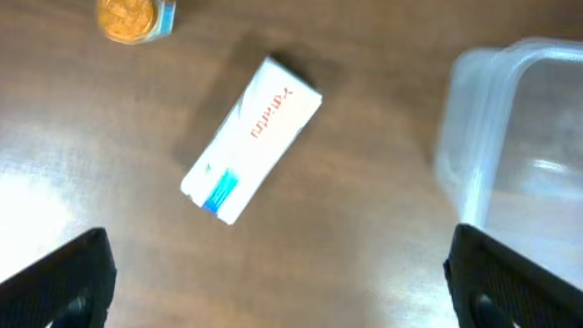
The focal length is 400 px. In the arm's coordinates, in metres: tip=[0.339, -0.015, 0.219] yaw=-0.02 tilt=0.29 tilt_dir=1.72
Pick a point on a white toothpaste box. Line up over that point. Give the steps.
White toothpaste box: pixel (279, 103)
Going straight down, the gripper lands at: (297, 106)
Offset right in the image ≈ -0.013 m
Offset up in the image ≈ 0.002 m
Image right, in the arm's axes = (cos(yaw), sin(yaw)) = (cos(-0.02), sin(-0.02)) = (1.000, -0.020)
Image up, in the arm's axes = (-sin(yaw), cos(yaw)) = (0.020, 1.000)
Move = offset right × image right + offset up × image up = -0.013 × (1.000, -0.020) + 0.002 × (0.020, 1.000) = (-0.013, 0.002) m
Goal = tip + move = (0.339, -0.015) + (-0.013, 0.002) = (0.326, -0.013) m
Distance to move = √((-0.013)² + 0.002²) = 0.013 m
Lined up before the move (within 0.02 m)? 0.013 < 0.02, so yes
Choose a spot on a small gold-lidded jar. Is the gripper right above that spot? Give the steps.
Small gold-lidded jar: pixel (136, 8)
Going straight down, the gripper lands at: (297, 106)
Offset right in the image ≈ -0.105 m
Offset up in the image ≈ 0.068 m
Image right, in the arm's axes = (cos(yaw), sin(yaw)) = (cos(-0.02), sin(-0.02)) = (1.000, -0.020)
Image up, in the arm's axes = (-sin(yaw), cos(yaw)) = (0.020, 1.000)
Move = offset right × image right + offset up × image up = -0.105 × (1.000, -0.020) + 0.068 × (0.020, 1.000) = (-0.104, 0.070) m
Goal = tip + move = (0.339, -0.015) + (-0.104, 0.070) = (0.235, 0.055) m
Distance to move = √((-0.104)² + 0.070²) = 0.125 m
Lined up (within 0.02 m)? 0.125 ≥ 0.02, so no
